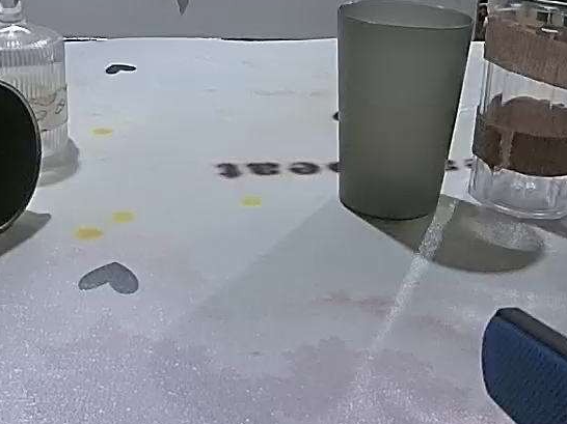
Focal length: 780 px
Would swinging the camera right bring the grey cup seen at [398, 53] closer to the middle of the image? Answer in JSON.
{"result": "yes"}
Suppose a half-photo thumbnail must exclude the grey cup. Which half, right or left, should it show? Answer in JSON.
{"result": "left"}
